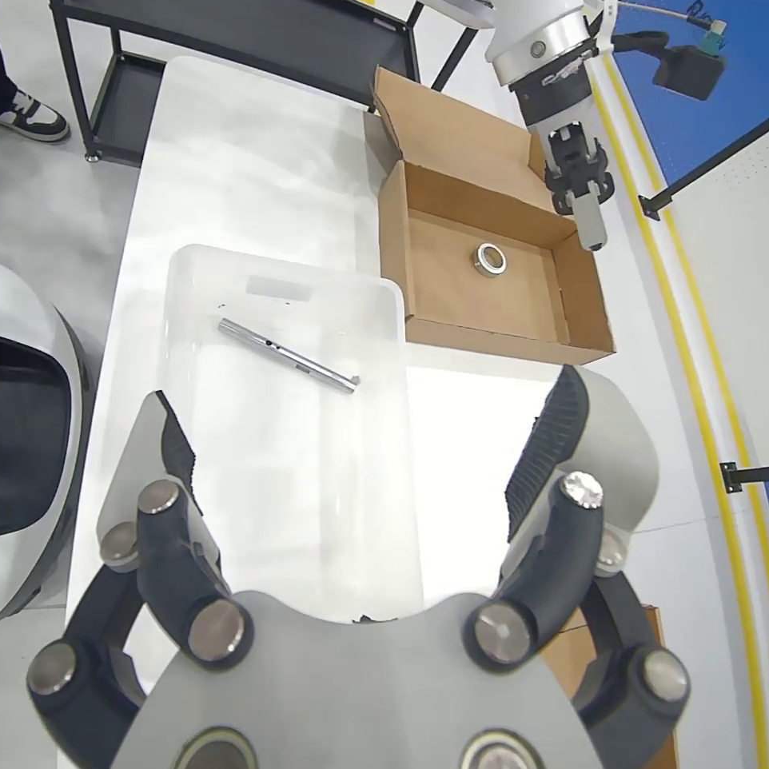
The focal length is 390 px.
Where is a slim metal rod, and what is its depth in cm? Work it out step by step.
Position in the image: (289, 355)
Opposite edges: (219, 324), (356, 387)
Size in the image = √((356 − 219)² + (387 − 324)²) = 151 px
Physical size ≈ 15.2 cm
Depth = focal length × physical size ÷ size in the image = 390 × 15.2 ÷ 151 = 39.3 cm
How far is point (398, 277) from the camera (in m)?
0.425
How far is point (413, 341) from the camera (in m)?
0.461
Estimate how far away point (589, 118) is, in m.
0.303
